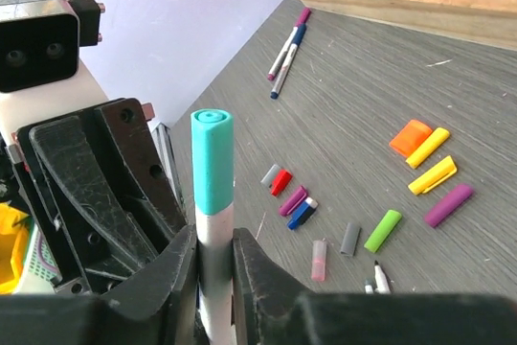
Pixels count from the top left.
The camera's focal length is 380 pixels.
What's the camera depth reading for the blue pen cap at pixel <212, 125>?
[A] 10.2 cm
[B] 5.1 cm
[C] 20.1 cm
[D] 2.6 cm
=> A
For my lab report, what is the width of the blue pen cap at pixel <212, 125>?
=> 1.2 cm
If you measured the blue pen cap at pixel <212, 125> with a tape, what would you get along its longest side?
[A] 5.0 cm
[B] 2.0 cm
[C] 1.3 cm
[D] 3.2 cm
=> D
